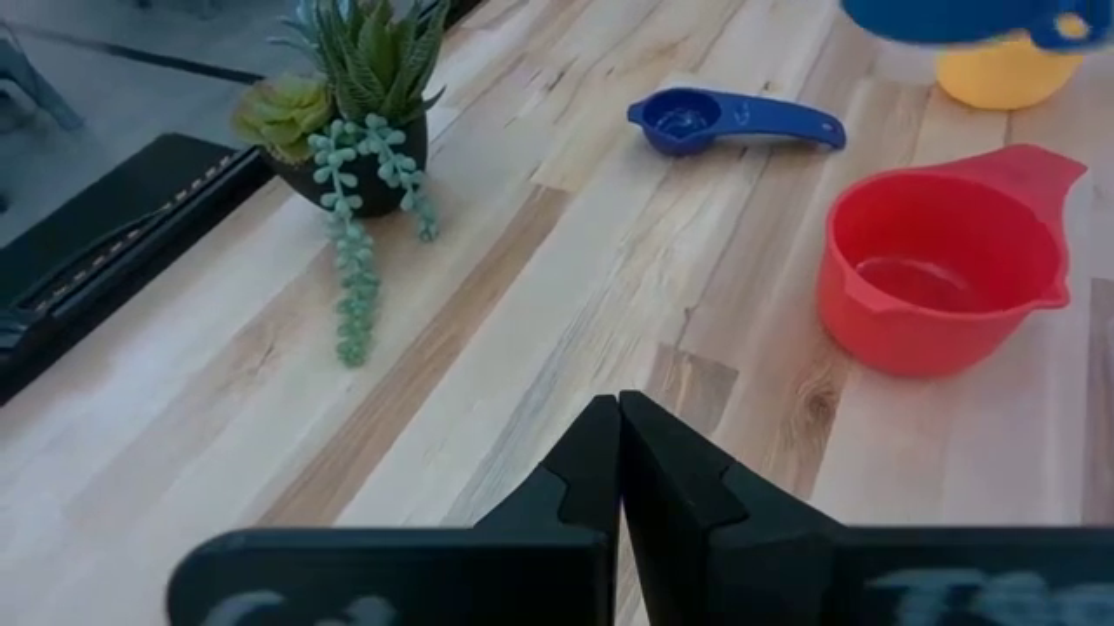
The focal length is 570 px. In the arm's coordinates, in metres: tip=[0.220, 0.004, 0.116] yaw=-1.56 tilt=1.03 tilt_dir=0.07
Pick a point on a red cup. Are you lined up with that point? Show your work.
Red cup: pixel (942, 261)
Going straight down, the gripper lands at: (627, 590)
Offset right in the picture ≈ 0.161 m
Offset up in the picture ≈ 0.136 m
Picture right, in the arm's axes = (cos(yaw), sin(yaw)) = (cos(-1.56), sin(-1.56)) = (0.011, -1.000)
Picture up, in the arm's axes = (-sin(yaw), cos(yaw)) = (1.000, 0.011)
Move = offset right * picture right + offset up * picture up = 0.161 * (0.011, -1.000) + 0.136 * (1.000, 0.011) = (0.138, -0.160) m
Goal = tip + move = (0.220, 0.004) + (0.138, -0.160) = (0.358, -0.156) m
Distance to move = sqrt(0.138^2 + (-0.160)^2) = 0.211 m
Lined up (within 0.02 m)? 0.211 >= 0.02, so no
